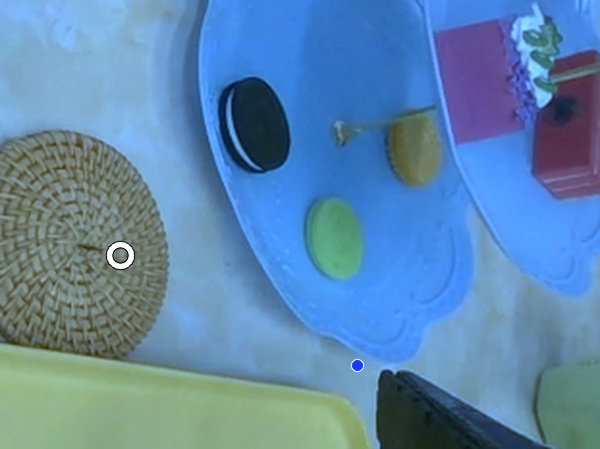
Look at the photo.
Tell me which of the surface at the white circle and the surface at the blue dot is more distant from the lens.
surface at the blue dot
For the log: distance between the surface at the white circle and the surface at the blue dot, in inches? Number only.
7.2
